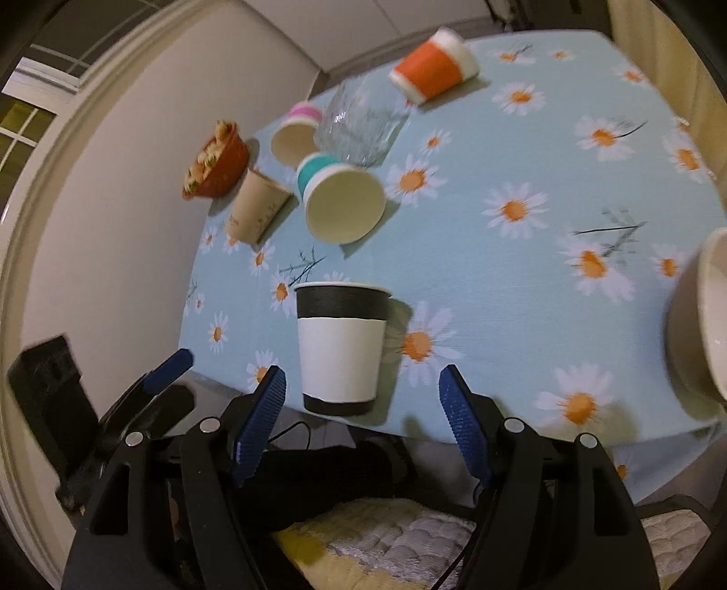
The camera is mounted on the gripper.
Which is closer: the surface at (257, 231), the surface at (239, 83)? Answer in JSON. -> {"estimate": "surface at (257, 231)"}
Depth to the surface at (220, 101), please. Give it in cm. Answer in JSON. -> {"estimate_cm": 75.7}
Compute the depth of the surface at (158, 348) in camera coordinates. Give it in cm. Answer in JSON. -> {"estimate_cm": 63.3}
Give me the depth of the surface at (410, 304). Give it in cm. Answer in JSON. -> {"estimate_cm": 22.4}
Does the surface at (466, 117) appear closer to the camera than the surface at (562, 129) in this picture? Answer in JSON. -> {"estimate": false}
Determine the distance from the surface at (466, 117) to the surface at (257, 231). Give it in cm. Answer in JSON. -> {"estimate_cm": 29.0}
